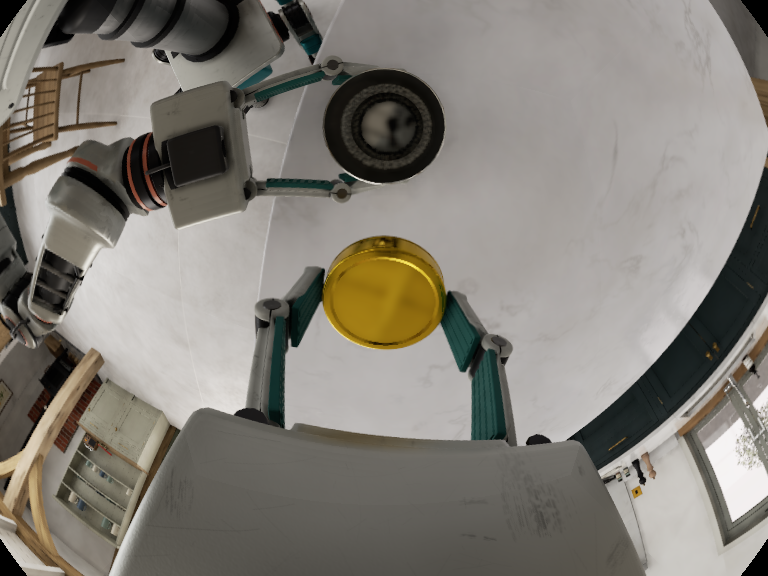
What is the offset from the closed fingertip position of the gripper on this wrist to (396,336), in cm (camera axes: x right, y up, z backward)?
(0.8, -2.2, -1.8)

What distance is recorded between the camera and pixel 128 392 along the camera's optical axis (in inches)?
100.69

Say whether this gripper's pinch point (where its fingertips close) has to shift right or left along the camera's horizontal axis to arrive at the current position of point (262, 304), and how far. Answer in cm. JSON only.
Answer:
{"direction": "left", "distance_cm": 5.6}

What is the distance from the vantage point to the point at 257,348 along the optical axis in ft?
0.333

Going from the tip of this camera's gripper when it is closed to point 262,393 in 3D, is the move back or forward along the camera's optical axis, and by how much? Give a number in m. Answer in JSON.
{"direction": "back", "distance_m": 0.098}

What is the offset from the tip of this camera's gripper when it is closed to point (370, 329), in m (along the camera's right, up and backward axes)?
(-0.010, -0.017, -0.015)

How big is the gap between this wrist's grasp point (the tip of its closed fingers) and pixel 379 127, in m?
0.196

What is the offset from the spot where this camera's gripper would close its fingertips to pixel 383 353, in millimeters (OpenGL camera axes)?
(-1, -94, -264)

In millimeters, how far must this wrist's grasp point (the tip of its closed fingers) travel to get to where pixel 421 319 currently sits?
28

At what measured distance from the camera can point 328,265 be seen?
35.0cm

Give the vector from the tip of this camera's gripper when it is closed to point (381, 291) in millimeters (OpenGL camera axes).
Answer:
(-2, 9, 2)

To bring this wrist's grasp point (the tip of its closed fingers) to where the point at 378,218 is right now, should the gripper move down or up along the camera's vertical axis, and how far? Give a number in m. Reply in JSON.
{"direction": "up", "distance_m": 0.092}

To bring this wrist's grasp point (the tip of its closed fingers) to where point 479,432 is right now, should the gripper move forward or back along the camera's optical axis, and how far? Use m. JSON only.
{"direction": "back", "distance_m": 0.081}

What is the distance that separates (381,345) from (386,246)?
0.075 m

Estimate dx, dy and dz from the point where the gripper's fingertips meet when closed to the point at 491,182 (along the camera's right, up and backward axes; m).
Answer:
(0.122, 0.132, -0.112)

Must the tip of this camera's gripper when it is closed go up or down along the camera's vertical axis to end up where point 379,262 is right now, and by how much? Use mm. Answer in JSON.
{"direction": "up", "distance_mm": 26}

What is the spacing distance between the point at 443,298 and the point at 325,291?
2.91 inches

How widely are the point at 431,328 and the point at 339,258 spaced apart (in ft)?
0.251

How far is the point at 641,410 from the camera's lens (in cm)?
106.9

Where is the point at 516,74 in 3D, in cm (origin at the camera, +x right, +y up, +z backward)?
(14.3, 23.0, -21.1)
